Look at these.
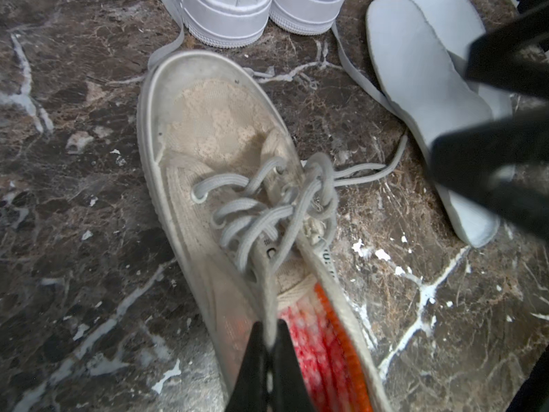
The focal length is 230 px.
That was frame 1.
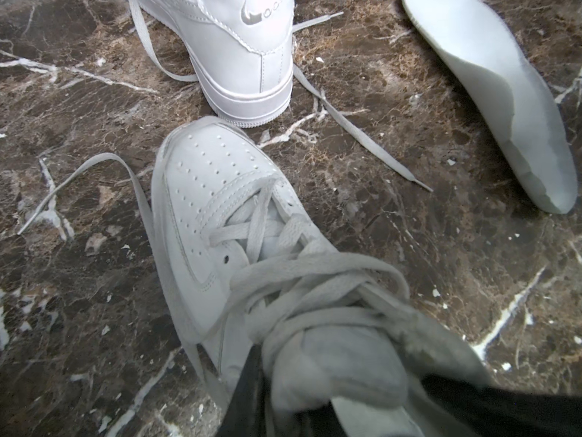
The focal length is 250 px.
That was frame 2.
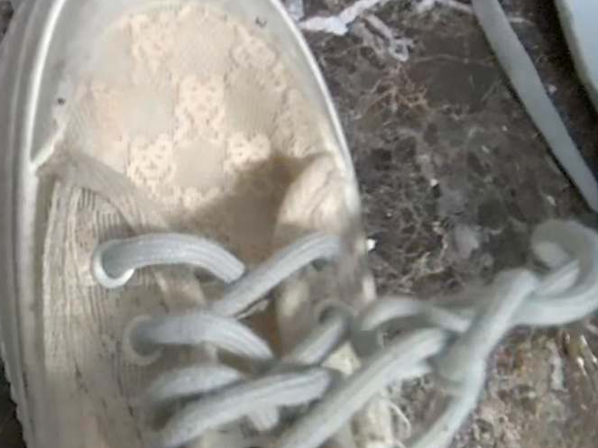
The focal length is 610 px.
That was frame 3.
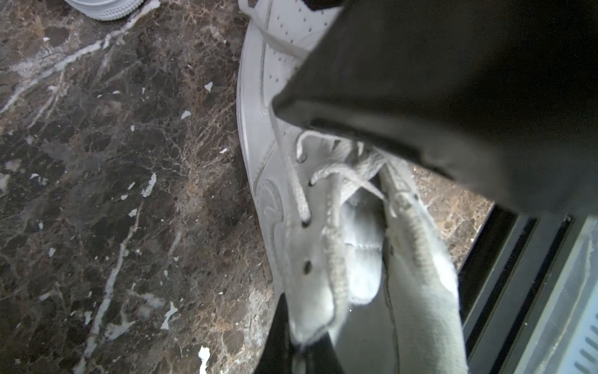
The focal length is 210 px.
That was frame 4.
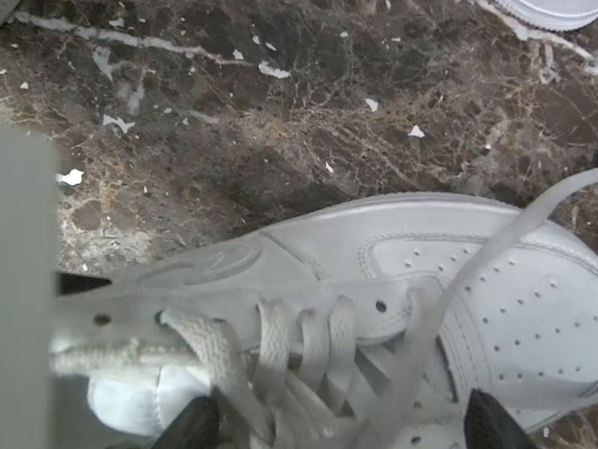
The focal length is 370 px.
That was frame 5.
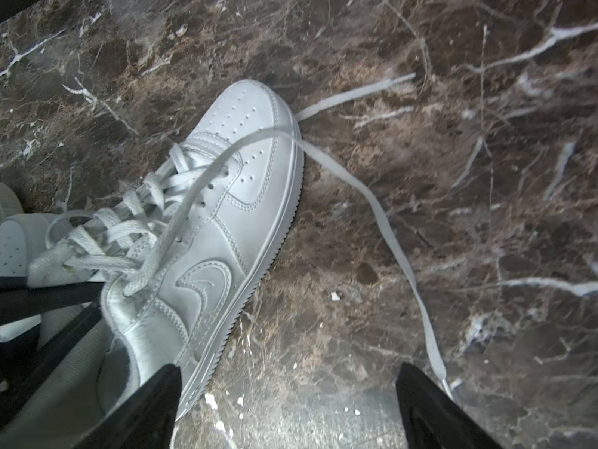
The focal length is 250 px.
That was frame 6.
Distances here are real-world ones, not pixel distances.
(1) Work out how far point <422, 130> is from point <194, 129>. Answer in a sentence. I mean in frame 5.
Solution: Going straight from point <422, 130> to point <194, 129> covers 12.7 cm.
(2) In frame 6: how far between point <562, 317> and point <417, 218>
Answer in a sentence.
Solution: The estimated distance from point <417, 218> to point <562, 317> is 10.4 cm.
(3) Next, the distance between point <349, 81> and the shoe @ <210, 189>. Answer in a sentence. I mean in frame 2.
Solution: The distance separating point <349, 81> and the shoe @ <210, 189> is roughly 19.2 cm.
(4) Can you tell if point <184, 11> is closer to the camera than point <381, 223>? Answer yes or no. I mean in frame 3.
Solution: yes
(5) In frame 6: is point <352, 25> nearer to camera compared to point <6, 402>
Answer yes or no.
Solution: no
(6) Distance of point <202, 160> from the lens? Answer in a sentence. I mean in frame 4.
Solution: As far as I can tell, point <202, 160> is 16.6 cm from the camera.
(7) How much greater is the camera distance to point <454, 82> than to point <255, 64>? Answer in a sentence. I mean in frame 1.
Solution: The additional distance from the camera to point <454, 82>, beyond point <255, 64>, is 3.8 cm.
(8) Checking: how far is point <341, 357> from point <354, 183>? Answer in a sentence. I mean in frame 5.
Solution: The distance separating point <341, 357> and point <354, 183> is roughly 10.8 cm.
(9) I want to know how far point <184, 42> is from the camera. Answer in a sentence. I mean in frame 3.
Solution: Seen from the camera, point <184, 42> lies at a depth of 14.2 cm.
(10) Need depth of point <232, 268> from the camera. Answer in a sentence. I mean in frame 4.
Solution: From the lens, point <232, 268> is about 16.3 cm away.
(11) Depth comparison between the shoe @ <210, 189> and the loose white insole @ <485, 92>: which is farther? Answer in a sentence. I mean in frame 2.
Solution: Ranking the shoe @ <210, 189> and the loose white insole @ <485, 92> by depth, the farther comes out as the loose white insole.
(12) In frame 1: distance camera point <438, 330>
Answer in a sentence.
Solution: Point <438, 330> sits 20.6 cm from the camera.
